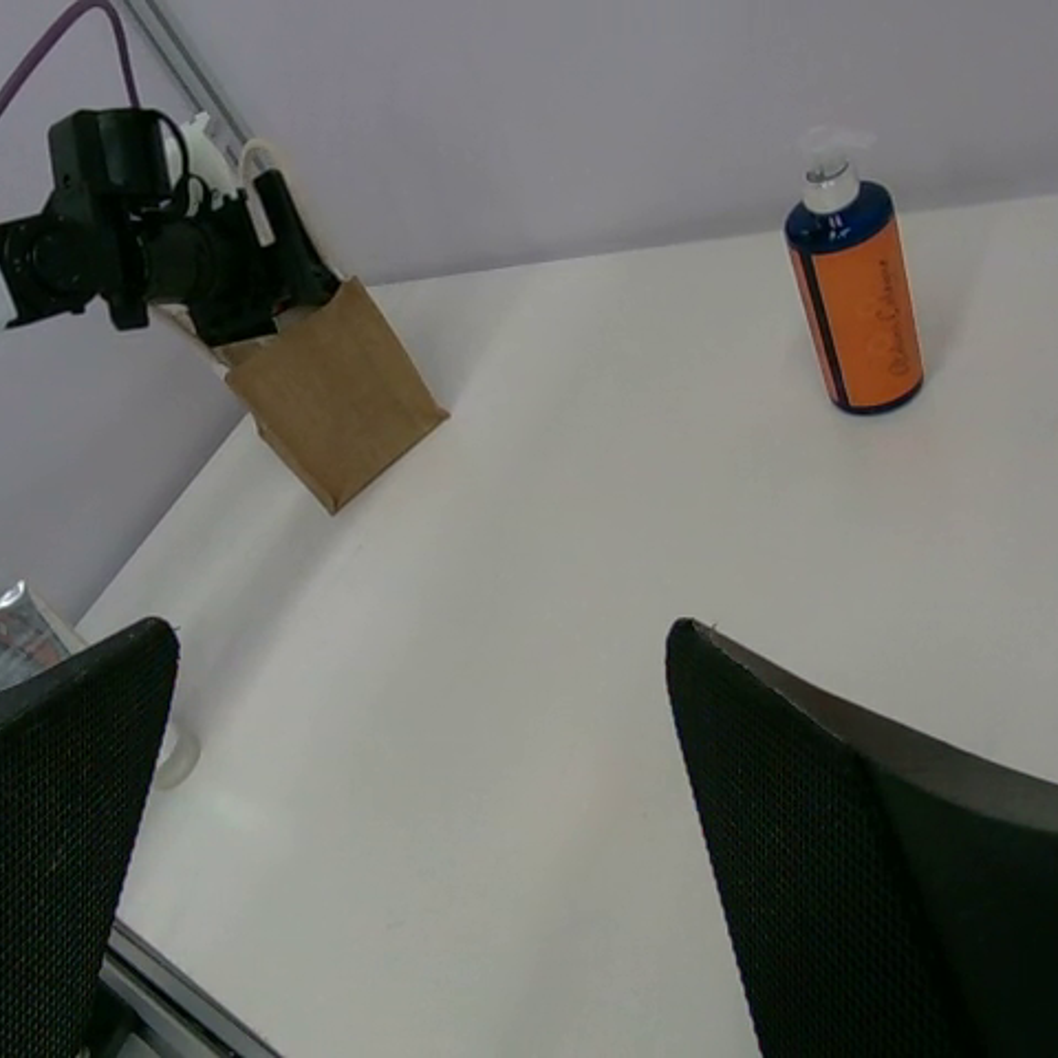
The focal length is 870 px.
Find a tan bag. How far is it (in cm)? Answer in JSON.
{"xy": [333, 391], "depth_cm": 72.5}
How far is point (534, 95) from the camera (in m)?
0.758
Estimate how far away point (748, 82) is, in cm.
66.0
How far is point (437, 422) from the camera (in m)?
0.776
